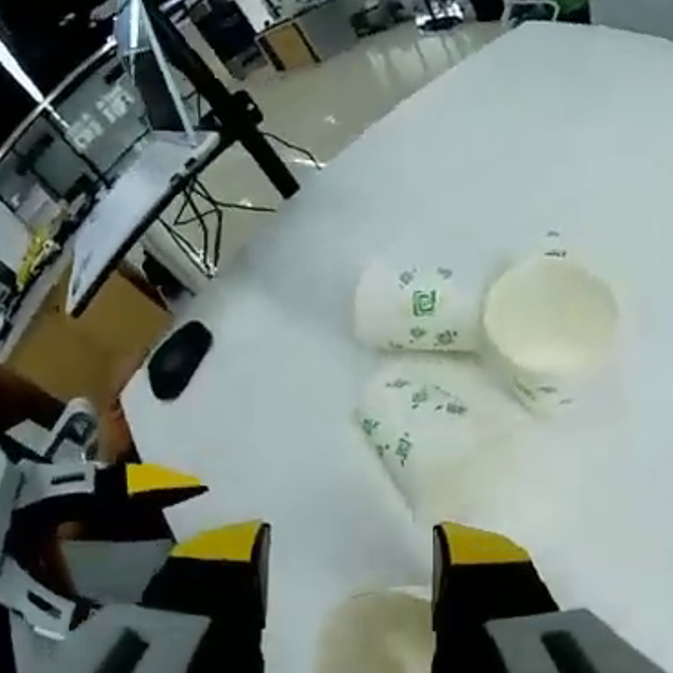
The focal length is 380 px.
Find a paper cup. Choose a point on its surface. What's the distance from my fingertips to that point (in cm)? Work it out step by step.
Where the fingertips would meet: at (380, 497), depth ~ 12.8 cm
Paper cup: at (411, 306), depth ~ 24.9 cm
Forward = object depth - fingertip depth = 24.9 - 12.8 = 12.1 cm
Right of the fingertips ~ 3.0 cm
Down from the fingertips ~ -7.9 cm
Total distance = sqrt(forward**2 + right**2 + down**2) = sqrt(12.1**2 + 3.0**2 + (-7.9)**2) = 14.8 cm
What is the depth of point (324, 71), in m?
3.212
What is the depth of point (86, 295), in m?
0.351
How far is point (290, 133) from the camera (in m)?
2.507
